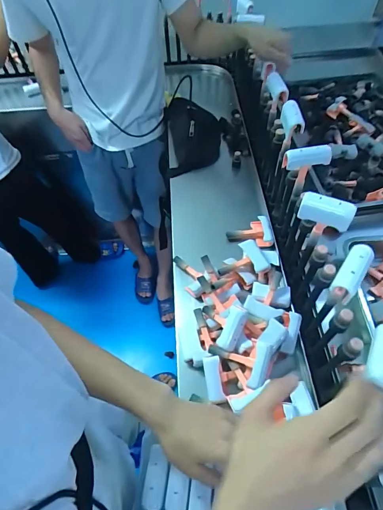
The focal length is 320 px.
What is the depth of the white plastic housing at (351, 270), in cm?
41.4
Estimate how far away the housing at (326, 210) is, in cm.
48.5
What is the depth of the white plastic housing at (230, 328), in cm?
55.8
